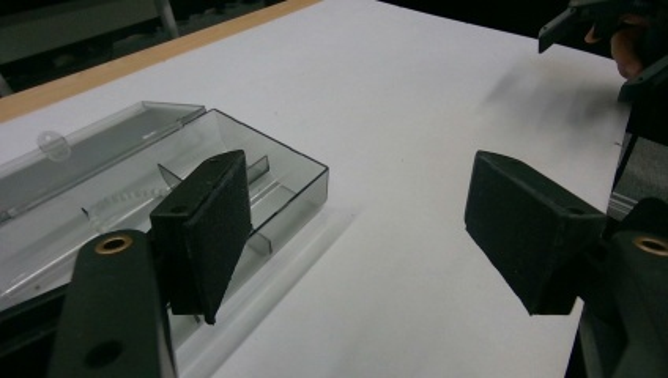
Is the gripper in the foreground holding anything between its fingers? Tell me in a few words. No, nothing between them
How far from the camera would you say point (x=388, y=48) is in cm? Roughly 49.4 cm.
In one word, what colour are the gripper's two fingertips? Black
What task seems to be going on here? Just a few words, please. Possibly handling a clear plastic box
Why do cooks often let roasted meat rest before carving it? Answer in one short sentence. Resting helps the meat keep more of its juices when it is cut.
